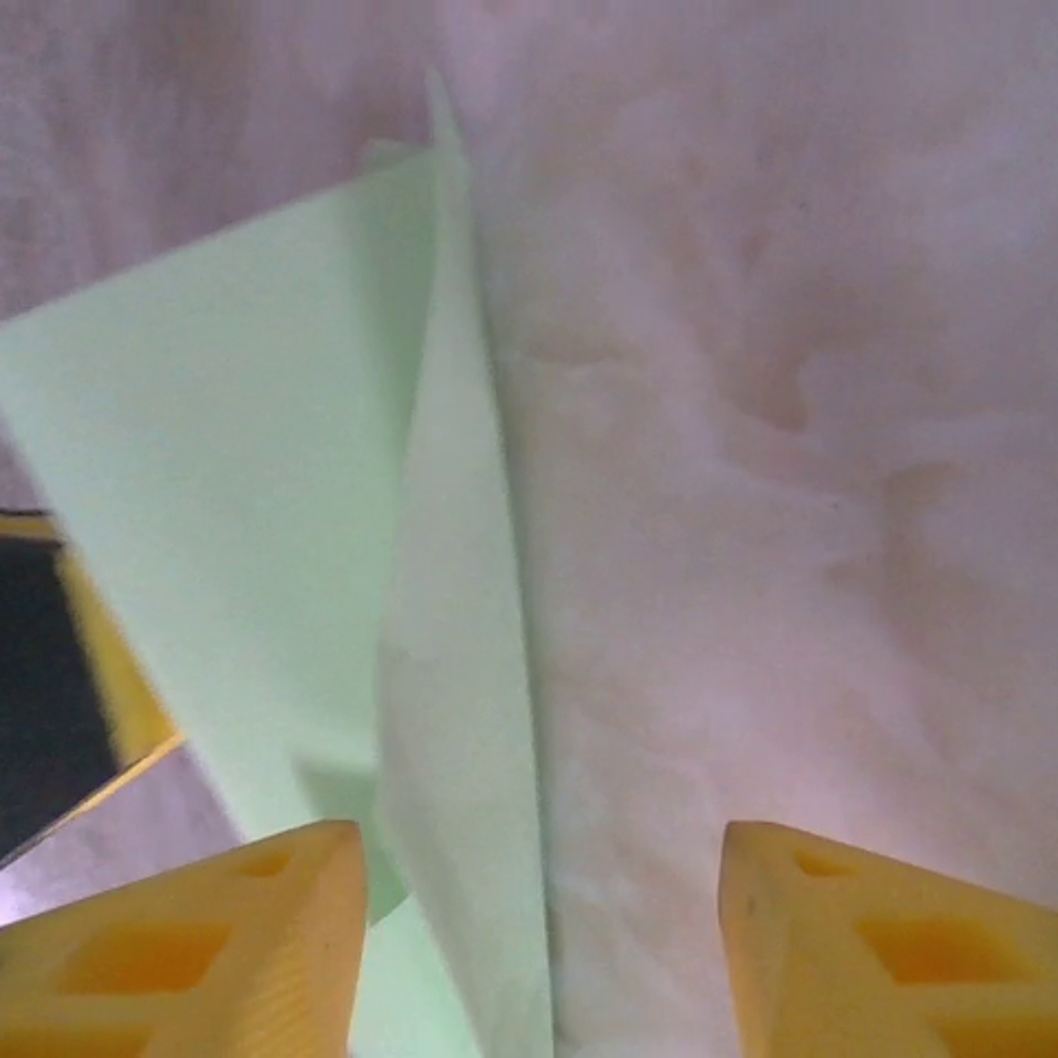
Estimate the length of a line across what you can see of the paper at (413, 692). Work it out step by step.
True size ≈ 13.0 cm
Endpoints: (208, 242), (548, 988)
Size in the image = sqrt((548 - 208)^2 + (988 - 242)^2) = 820 px
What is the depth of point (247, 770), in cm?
13.0
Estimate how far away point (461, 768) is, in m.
0.137
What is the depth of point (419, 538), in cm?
13.5
